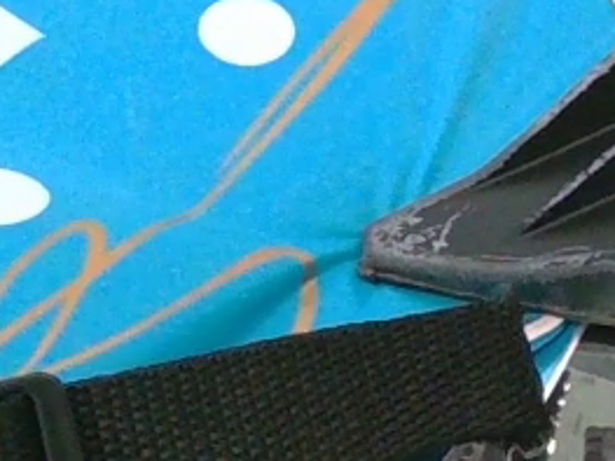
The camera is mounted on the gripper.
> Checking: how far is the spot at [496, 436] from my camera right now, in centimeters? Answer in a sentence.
The spot at [496, 436] appears at a camera distance of 15.3 centimeters.
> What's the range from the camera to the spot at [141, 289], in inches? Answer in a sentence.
The spot at [141, 289] is at a depth of 7.5 inches.
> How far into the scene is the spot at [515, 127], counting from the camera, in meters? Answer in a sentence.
From the lens, the spot at [515, 127] is about 0.227 meters away.
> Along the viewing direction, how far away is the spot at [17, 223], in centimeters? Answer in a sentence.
In camera coordinates, the spot at [17, 223] has a depth of 19.8 centimeters.
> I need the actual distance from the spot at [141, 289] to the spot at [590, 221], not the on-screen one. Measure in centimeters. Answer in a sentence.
The distance of the spot at [141, 289] from the spot at [590, 221] is about 8.1 centimeters.
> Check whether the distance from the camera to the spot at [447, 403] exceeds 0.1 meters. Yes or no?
yes
